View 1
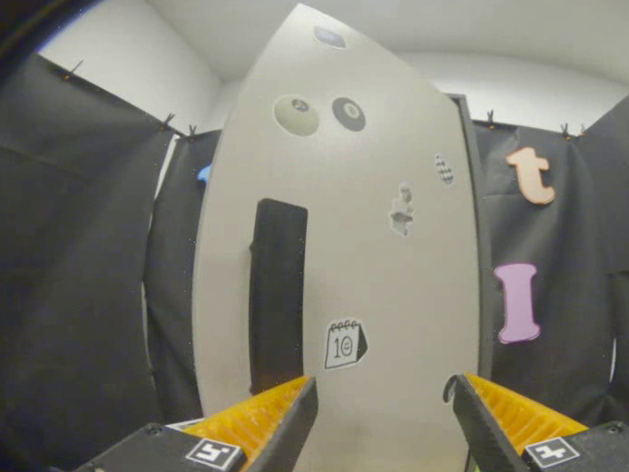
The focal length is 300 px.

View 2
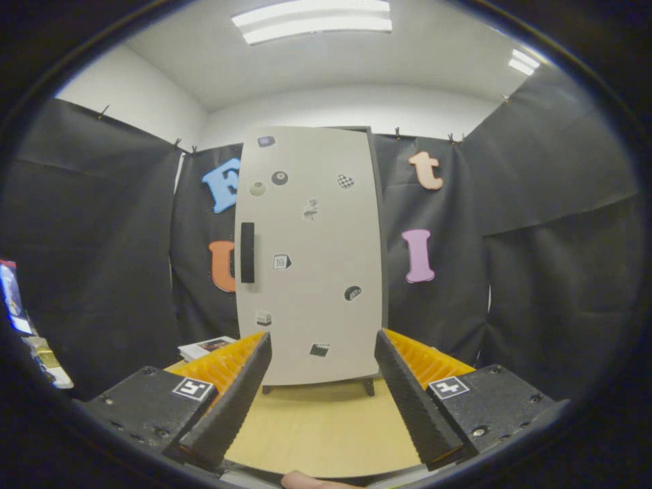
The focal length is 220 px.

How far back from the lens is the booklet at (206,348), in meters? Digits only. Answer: 0.686
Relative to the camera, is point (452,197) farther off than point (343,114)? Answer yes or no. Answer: no
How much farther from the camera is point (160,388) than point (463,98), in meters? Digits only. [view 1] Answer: 0.448
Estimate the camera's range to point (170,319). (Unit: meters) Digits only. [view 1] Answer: 0.977
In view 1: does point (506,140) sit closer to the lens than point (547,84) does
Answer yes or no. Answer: yes
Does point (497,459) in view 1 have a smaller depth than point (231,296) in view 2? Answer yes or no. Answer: yes
